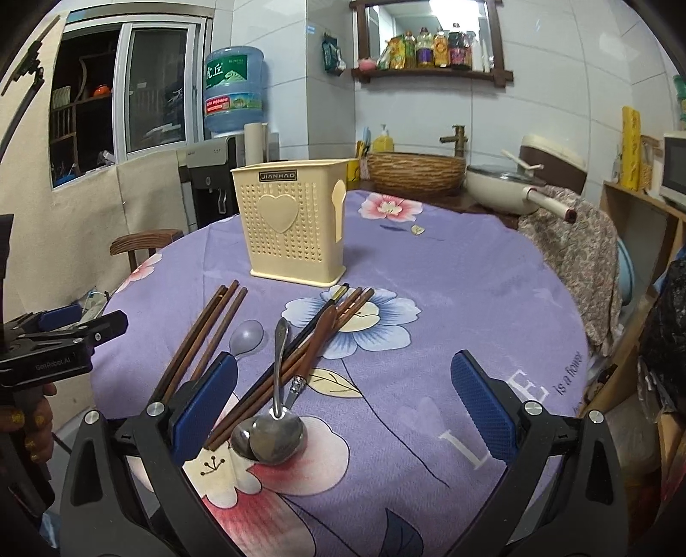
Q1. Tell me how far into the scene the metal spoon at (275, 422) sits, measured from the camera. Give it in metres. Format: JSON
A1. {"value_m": 0.156}

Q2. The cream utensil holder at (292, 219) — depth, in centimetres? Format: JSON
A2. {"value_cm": 30.8}

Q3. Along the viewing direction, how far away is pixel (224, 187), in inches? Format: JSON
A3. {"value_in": 35.8}

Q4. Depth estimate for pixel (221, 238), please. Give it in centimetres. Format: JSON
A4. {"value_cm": 51.5}

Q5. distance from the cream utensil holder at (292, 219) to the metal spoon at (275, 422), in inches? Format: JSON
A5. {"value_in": 8.9}

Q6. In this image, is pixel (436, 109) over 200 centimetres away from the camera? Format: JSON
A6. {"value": false}

